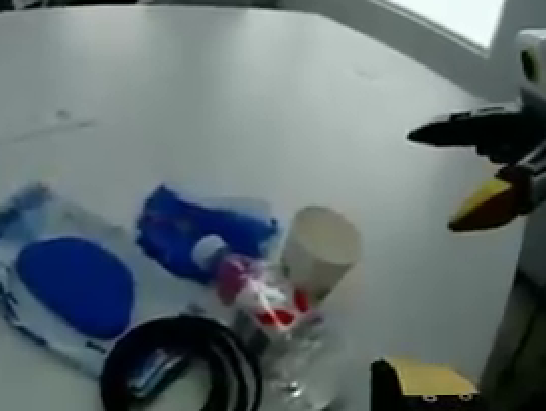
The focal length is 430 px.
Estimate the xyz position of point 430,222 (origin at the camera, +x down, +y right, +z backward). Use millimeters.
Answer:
(28, 230, -588)

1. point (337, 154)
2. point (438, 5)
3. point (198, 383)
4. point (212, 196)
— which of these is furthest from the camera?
point (438, 5)

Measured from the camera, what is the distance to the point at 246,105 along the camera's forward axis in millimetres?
704

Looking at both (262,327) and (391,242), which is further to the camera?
(391,242)

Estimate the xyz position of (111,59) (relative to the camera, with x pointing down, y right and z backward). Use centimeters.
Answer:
(-27.2, -29.1, -71.8)

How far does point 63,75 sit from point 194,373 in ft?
1.78

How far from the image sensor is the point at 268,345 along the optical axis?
32.0 centimetres

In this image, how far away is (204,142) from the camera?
571mm

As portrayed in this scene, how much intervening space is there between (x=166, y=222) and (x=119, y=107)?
274 millimetres

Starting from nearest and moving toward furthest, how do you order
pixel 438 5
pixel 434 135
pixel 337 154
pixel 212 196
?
pixel 434 135 < pixel 212 196 < pixel 337 154 < pixel 438 5

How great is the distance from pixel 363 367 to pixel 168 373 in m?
0.17

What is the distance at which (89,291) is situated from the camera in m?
0.31

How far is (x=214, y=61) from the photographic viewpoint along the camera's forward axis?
0.85 m

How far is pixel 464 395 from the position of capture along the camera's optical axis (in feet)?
0.32

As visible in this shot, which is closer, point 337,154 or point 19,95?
point 19,95

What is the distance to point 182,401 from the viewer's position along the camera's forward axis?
281 mm

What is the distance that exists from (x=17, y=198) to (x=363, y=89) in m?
0.83

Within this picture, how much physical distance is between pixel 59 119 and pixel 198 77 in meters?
0.31

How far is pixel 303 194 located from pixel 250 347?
0.26 m

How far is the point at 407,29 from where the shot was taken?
7.402ft

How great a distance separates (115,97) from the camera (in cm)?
60.0

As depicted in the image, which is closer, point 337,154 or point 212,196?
point 212,196

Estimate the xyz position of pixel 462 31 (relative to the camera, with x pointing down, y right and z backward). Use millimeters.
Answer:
(-893, 1117, -2074)
